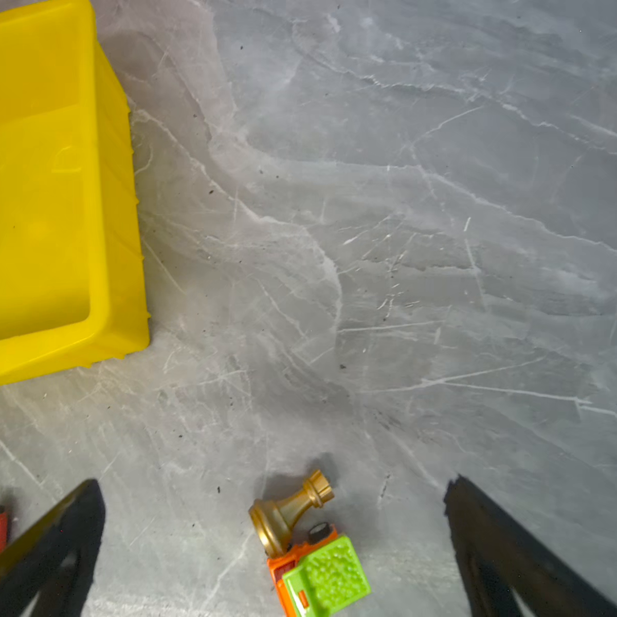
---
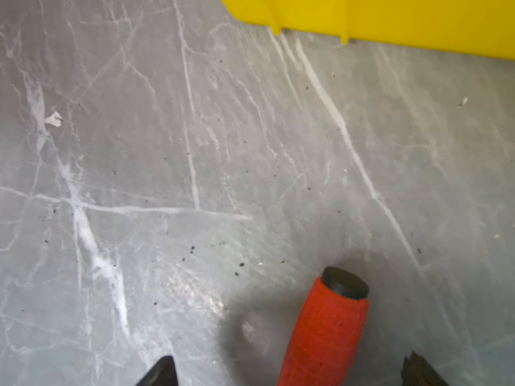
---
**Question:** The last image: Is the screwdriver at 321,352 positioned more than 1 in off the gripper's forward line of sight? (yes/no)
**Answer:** no

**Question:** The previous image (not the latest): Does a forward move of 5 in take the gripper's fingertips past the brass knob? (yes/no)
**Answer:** yes

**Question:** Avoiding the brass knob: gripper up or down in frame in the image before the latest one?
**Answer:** up

